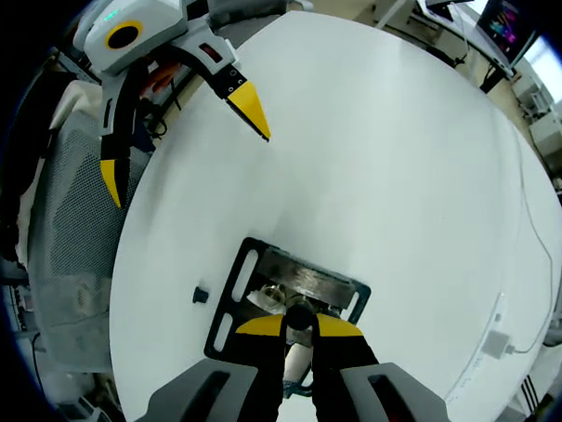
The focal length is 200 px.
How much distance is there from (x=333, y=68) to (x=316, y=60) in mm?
30

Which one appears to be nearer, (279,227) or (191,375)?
(191,375)

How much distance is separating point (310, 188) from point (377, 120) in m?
0.127

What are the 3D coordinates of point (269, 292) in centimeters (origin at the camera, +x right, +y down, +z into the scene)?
(-0.9, 6.0, 13.8)

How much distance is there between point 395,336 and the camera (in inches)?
6.17

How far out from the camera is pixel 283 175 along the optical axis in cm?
20.1

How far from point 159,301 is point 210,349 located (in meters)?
0.084

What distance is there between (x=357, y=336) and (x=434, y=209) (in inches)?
7.47

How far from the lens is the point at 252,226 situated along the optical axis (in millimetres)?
194

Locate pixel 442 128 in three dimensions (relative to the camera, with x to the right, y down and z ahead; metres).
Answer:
(0.231, -0.126, 0.197)

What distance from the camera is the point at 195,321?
180 millimetres

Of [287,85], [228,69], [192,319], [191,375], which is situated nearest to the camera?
[191,375]

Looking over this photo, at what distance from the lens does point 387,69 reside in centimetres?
22.4

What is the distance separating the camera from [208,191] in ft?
0.675

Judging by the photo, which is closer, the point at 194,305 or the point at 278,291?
the point at 278,291

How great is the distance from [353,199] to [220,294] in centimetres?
16.7

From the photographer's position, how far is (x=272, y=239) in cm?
18.9

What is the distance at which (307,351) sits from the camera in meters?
0.141

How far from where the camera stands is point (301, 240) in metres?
0.187

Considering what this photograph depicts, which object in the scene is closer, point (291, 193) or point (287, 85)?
point (291, 193)

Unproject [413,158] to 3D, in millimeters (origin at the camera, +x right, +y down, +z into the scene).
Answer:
(158, -66, 192)

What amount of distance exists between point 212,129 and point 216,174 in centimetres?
6.4

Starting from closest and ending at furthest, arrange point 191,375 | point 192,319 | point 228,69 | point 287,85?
point 191,375
point 228,69
point 192,319
point 287,85
